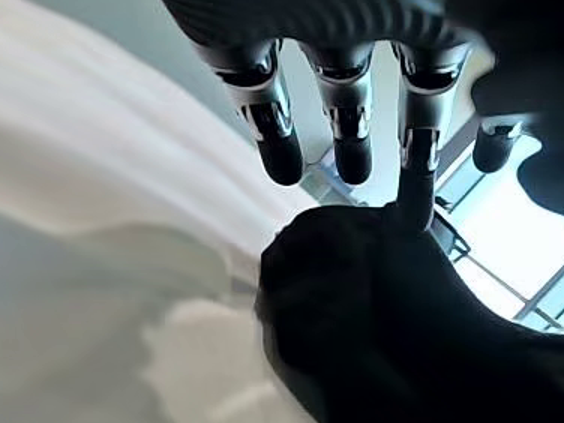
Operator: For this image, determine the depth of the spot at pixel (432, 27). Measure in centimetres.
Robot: 7.4 cm
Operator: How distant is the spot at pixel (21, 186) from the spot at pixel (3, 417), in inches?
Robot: 3.7 in
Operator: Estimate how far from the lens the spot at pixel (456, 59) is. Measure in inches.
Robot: 4.4 in
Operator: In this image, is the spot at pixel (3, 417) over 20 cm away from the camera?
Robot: No
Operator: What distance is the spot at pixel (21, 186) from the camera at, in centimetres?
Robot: 18.4 cm
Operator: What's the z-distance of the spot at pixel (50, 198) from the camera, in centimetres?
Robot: 18.7 cm
